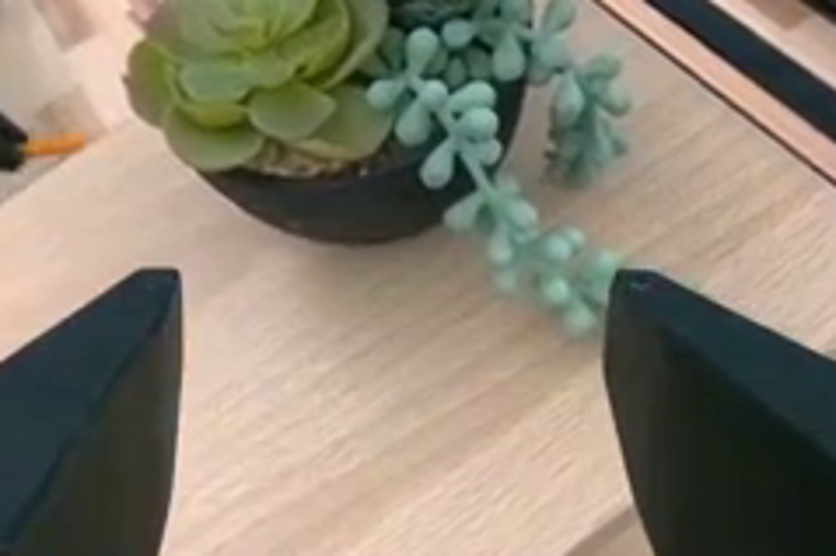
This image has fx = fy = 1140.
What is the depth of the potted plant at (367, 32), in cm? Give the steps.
Real size: about 10.8 cm
Edge pixels: (131, 57), (577, 10)
Size in pixels = sqrt((577 - 131)^2 + (57 - 10)^2) = 448 px
Depth = focal length * real size / size in pixels = 1140 * 10.8 / 448 = 27.5 cm
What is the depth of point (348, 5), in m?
0.272
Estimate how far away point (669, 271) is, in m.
0.287
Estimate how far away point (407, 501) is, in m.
0.274
